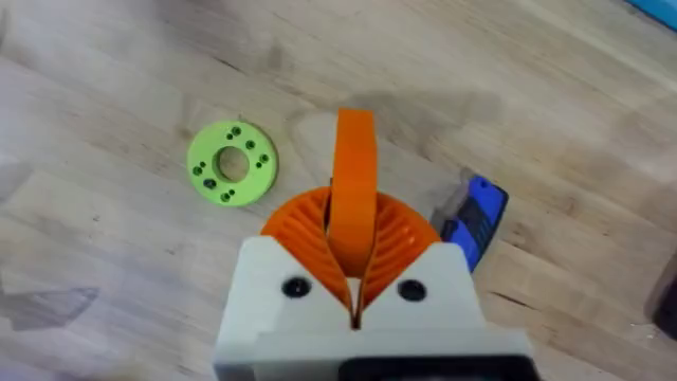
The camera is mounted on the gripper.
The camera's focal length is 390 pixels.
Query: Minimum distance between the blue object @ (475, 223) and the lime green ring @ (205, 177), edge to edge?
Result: 18 cm.
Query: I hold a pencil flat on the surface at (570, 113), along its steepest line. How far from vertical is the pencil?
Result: 90°.
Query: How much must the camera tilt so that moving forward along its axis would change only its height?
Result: 10°.
